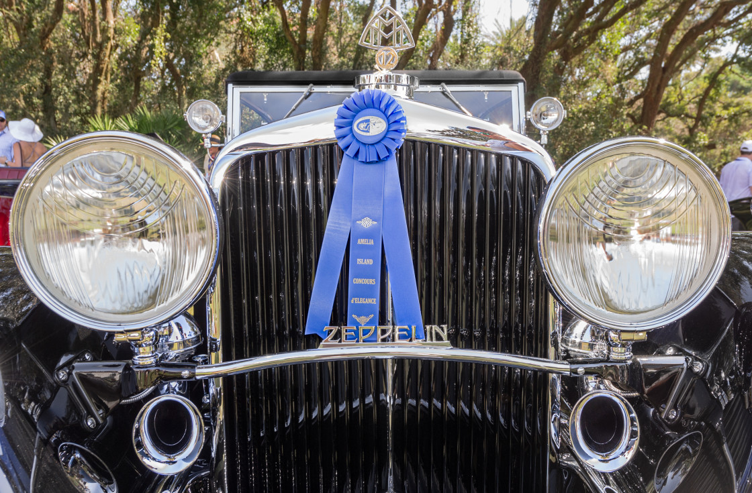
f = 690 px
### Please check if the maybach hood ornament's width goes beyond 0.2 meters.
No.

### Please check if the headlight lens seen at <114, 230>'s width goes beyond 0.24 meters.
Yes.

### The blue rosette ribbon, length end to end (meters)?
0.45

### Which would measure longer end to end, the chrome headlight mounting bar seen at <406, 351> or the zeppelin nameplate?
chrome headlight mounting bar

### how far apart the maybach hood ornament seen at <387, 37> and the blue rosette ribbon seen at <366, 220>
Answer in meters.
0.39

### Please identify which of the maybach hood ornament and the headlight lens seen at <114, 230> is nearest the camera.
headlight lens

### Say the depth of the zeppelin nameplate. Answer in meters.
1.27

